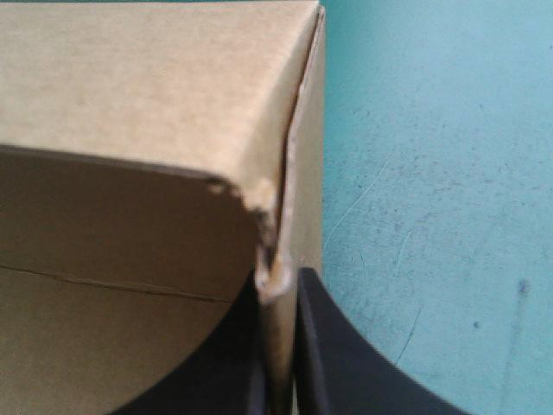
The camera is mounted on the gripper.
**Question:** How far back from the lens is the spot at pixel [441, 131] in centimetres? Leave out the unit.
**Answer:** 33.0

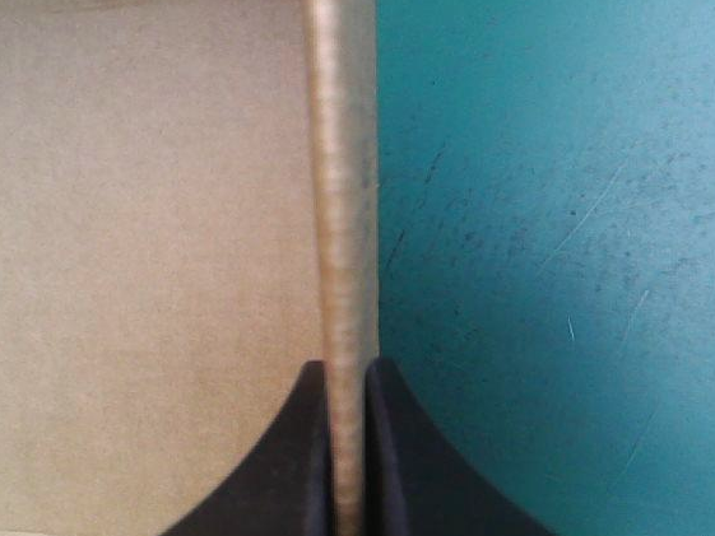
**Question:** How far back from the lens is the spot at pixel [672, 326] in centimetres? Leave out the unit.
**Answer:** 27.8

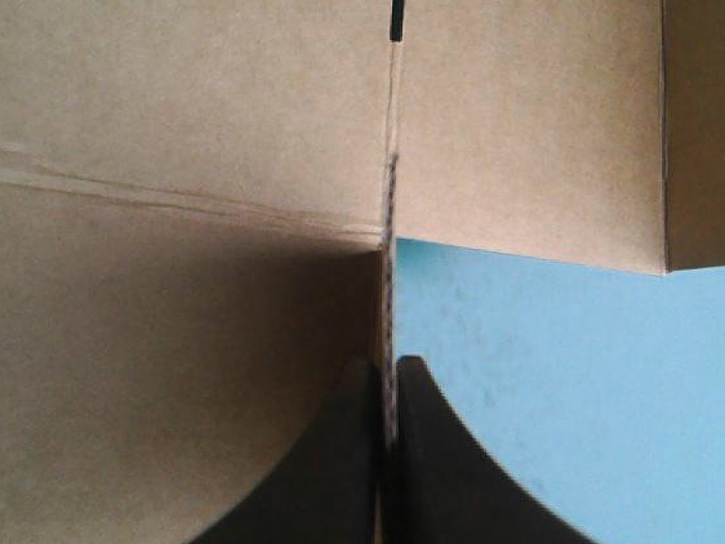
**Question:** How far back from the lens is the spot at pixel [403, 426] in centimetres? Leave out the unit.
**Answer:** 9.5

